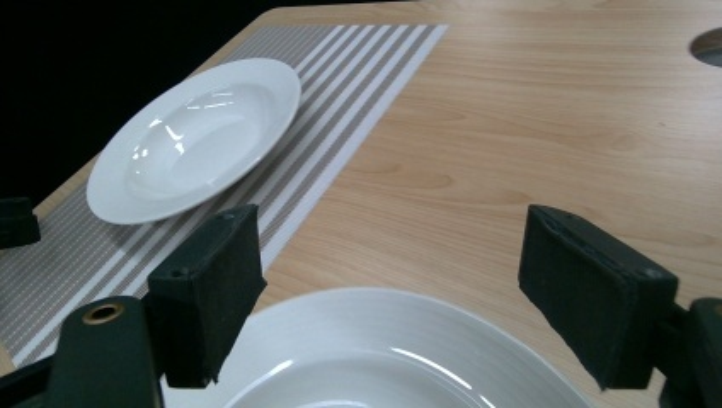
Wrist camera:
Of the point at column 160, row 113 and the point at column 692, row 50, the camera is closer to the point at column 692, row 50.
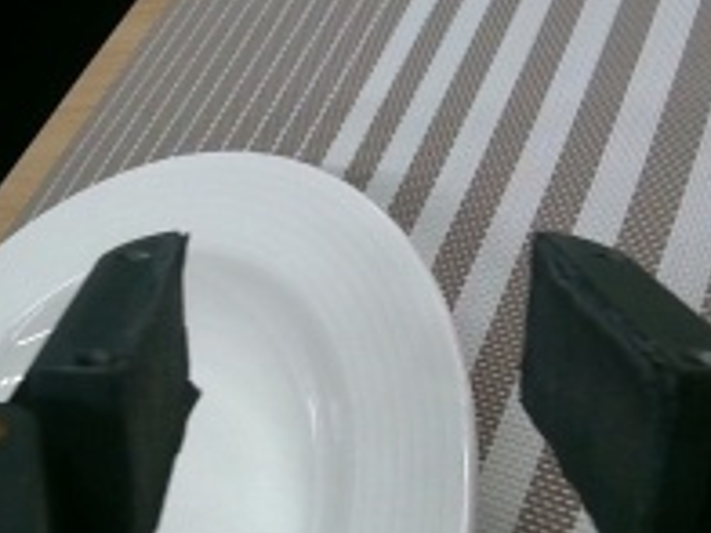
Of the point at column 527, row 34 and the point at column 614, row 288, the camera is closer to the point at column 614, row 288.
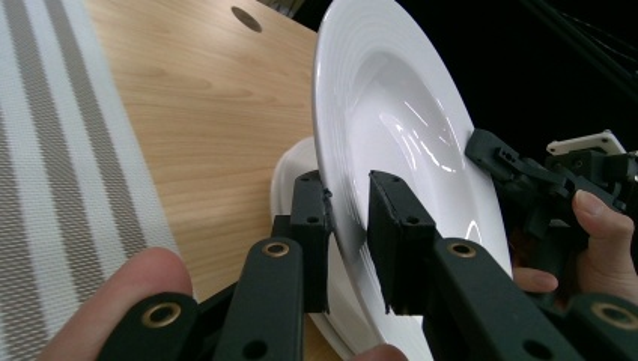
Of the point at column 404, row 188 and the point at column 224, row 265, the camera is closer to the point at column 404, row 188.
